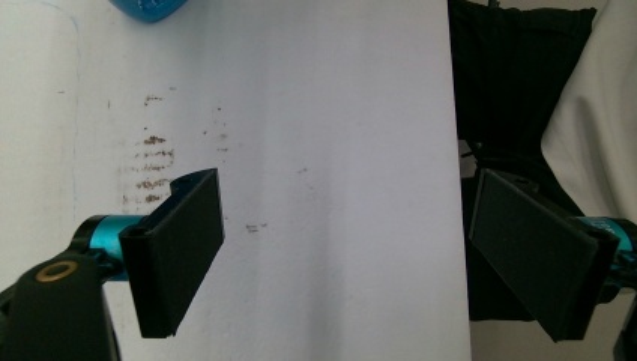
Operator: More than 19 inches between the camera and the point at (199, 97)? Answer yes or no.
Robot: No
Operator: Along the viewing direction, how far away is the point at (271, 84)?
Robot: 10.2 inches
Operator: Work out how far the point at (464, 39) is from the camera's viewpoint.
Robot: 15.0 inches
Operator: How far does the camera sit from the point at (99, 179)?
Robot: 9.9 inches
